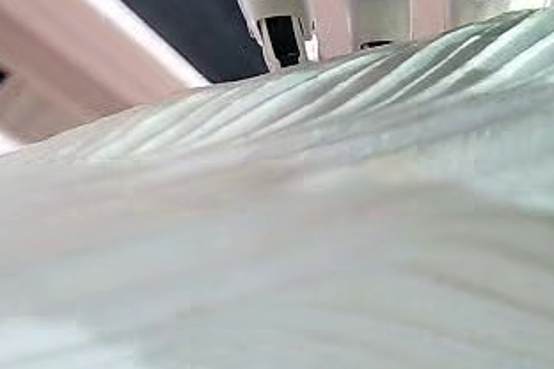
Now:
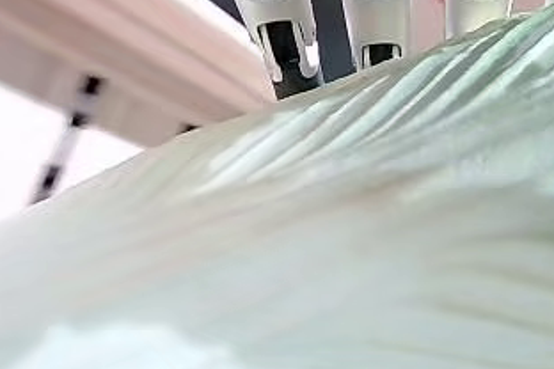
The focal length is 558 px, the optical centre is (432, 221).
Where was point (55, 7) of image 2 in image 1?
out of view
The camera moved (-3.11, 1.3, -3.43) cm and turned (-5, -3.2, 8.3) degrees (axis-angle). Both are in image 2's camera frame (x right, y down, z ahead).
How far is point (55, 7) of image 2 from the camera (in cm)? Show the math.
In image 1: out of view, so can't triangulate
Estimated depth ≈ 37.5 cm
